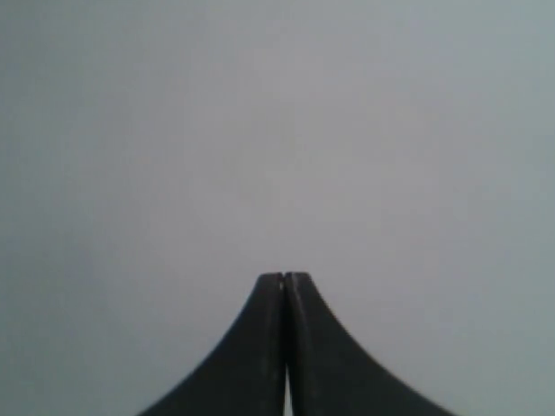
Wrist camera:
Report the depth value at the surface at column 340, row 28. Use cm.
Approximately 48.9cm.

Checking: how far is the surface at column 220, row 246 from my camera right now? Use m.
Approximately 0.490m.

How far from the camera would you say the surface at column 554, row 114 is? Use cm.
Approximately 49.6cm.

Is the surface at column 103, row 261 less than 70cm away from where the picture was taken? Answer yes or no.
Yes.

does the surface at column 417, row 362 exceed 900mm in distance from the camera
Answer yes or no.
No.

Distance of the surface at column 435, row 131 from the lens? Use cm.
Approximately 49.4cm.

